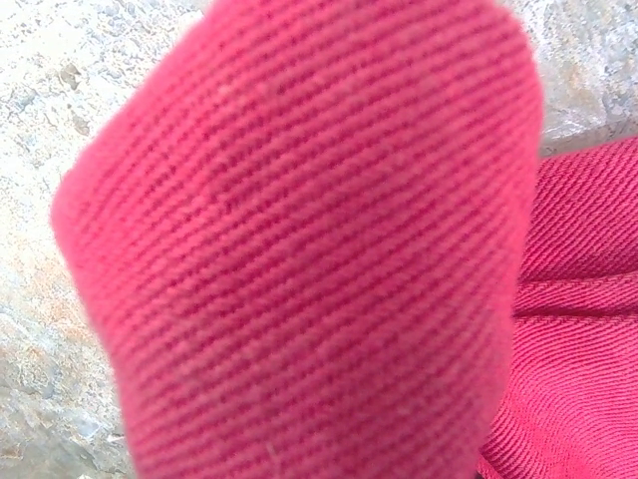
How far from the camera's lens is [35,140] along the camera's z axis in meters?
0.116

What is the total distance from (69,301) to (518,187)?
0.142m

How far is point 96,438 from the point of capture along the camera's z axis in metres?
0.156

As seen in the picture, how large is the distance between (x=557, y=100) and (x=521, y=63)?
0.028m

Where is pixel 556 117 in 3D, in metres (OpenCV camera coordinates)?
(0.055, -0.029, 0.089)

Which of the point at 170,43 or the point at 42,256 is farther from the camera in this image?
the point at 42,256

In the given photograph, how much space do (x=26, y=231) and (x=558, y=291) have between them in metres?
0.163

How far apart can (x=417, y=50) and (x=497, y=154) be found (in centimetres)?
2.2

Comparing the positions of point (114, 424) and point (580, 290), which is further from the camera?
point (114, 424)

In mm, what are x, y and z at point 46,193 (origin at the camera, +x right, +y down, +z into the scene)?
(-86, -16, 122)

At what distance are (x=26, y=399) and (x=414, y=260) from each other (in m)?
0.175

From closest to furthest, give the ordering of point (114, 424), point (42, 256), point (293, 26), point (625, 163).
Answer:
point (293, 26) → point (625, 163) → point (42, 256) → point (114, 424)

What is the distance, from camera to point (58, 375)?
0.148m

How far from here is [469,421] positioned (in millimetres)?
61

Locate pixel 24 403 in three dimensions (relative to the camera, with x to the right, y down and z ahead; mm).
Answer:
(-119, 65, 157)

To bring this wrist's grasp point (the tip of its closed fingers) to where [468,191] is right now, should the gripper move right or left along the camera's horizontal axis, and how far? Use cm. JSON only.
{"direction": "right", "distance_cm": 2.2}

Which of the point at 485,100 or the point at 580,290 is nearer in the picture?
the point at 485,100

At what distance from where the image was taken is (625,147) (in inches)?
3.43

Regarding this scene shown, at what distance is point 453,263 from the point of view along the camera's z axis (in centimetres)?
6.0

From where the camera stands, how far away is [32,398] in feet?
0.508

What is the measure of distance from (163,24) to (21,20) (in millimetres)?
42

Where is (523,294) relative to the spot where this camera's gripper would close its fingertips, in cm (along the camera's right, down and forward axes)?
(5.4, -1.9, 0.9)

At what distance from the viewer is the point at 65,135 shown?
0.114 meters

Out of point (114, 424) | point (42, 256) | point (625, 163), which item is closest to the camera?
point (625, 163)

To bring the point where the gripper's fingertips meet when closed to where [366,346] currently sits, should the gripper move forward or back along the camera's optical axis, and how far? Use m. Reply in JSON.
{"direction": "back", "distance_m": 0.039}

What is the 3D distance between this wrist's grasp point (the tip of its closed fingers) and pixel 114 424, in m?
0.105

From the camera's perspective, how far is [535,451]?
11.3 centimetres
